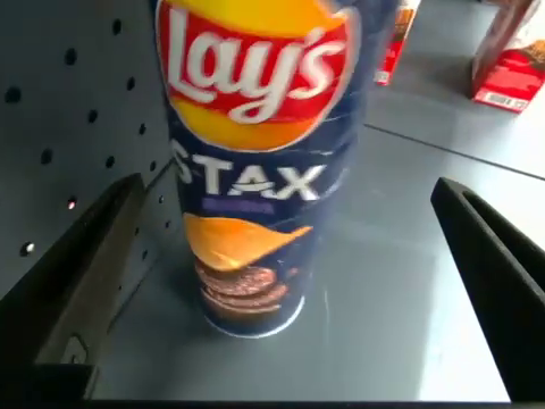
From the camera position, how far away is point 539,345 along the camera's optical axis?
79 mm

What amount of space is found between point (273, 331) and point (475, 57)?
37.0cm

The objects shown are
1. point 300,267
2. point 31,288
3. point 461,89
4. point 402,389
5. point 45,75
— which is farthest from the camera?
point 461,89

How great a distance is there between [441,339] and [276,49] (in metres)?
0.193

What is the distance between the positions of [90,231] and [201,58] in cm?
5.1

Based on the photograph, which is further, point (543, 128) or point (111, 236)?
point (543, 128)

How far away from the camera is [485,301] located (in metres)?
0.098

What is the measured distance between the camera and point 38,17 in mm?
99

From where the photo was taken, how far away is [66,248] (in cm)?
8.6

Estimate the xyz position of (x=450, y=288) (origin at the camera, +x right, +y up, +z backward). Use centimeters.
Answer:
(10.9, -5.1, -23.1)

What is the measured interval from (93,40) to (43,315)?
92 millimetres

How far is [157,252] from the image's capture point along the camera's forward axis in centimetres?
21.2

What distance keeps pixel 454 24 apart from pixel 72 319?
20.49 inches

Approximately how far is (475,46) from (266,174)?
0.430 metres

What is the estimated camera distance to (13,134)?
0.102m

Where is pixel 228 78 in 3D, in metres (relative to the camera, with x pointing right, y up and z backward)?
(-0.010, 0.029, -0.086)

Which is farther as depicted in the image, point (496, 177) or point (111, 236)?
point (496, 177)

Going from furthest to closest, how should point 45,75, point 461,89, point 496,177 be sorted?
point 461,89 → point 496,177 → point 45,75

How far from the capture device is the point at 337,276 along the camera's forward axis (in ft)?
0.745

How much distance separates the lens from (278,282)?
0.508 feet

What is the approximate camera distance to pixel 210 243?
0.451 feet

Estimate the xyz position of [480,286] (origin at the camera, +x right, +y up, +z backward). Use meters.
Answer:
(0.055, -0.022, -0.100)

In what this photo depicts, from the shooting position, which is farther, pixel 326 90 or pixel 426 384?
pixel 426 384
